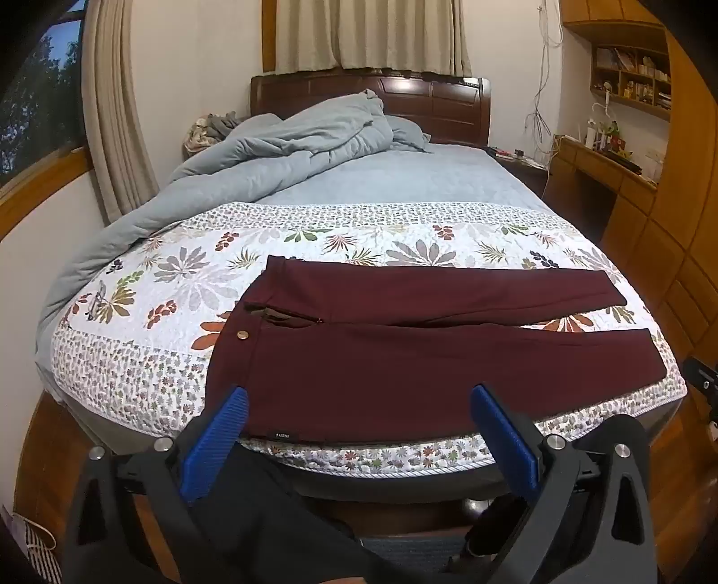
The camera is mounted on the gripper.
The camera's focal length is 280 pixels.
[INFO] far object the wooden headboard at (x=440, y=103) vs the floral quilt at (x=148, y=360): The wooden headboard.
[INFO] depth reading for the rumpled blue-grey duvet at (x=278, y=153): 1.078 metres.
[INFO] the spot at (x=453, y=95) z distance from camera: 1.511 metres.
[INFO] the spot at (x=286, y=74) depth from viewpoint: 1.479 metres.
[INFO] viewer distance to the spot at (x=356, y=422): 0.331 metres.
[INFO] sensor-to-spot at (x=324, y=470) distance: 0.317 metres.
